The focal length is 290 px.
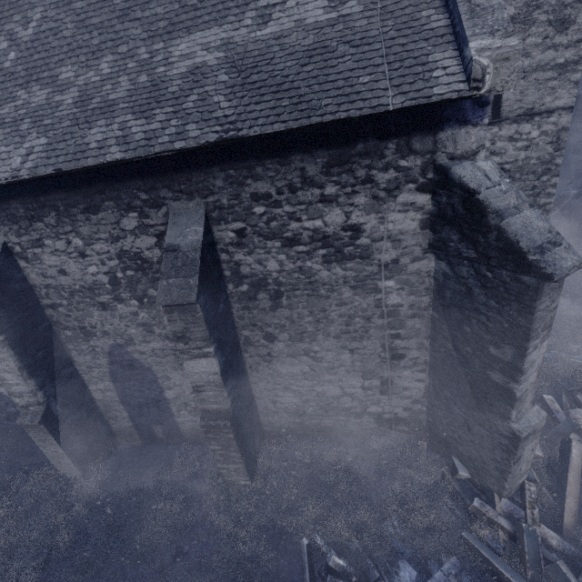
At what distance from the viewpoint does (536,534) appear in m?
4.52

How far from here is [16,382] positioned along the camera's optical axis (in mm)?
6000

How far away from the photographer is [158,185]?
4.89 m

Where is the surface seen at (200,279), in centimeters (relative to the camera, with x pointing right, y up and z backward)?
(-142, 18, -457)

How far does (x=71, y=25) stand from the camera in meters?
5.17

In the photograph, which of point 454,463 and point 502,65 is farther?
point 454,463

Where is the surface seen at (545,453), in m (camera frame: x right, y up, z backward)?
(5.19, -3.31, -5.94)

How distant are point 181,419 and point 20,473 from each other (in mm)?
4813

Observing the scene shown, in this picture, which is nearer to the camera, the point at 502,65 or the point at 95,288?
the point at 502,65

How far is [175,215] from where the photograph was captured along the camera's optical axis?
16.5ft

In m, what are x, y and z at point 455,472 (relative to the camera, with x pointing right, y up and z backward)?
(3.19, -3.53, -5.66)

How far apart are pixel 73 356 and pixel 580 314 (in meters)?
15.6

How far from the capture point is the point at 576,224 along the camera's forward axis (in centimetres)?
1284

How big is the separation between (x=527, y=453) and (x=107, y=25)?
10112mm

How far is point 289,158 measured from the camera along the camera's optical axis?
4449 mm

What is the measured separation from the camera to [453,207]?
413cm

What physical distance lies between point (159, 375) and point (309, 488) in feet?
13.6

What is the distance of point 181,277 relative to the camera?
4570 mm

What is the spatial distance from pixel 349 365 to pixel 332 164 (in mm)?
3823

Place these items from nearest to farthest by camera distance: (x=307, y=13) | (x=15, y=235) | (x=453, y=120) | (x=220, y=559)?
(x=453, y=120), (x=307, y=13), (x=220, y=559), (x=15, y=235)

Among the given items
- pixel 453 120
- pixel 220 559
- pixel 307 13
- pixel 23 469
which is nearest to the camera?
pixel 453 120

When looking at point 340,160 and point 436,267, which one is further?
point 436,267

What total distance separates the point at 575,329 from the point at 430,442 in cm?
657
